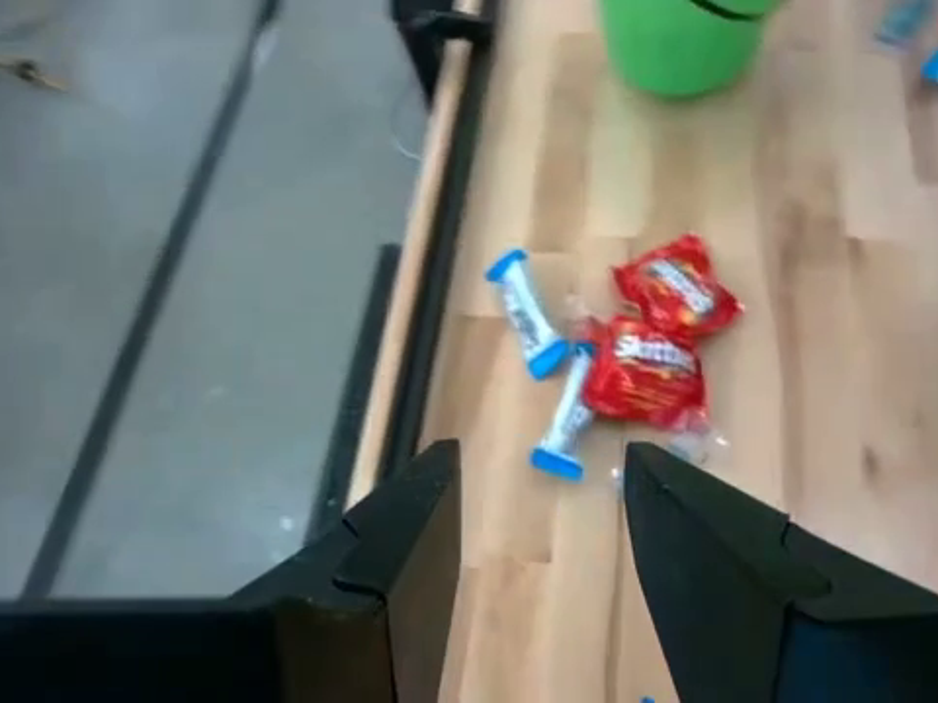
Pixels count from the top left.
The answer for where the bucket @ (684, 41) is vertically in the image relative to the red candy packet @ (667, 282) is up.
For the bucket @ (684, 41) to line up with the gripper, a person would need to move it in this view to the left.
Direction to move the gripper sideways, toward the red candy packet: right.
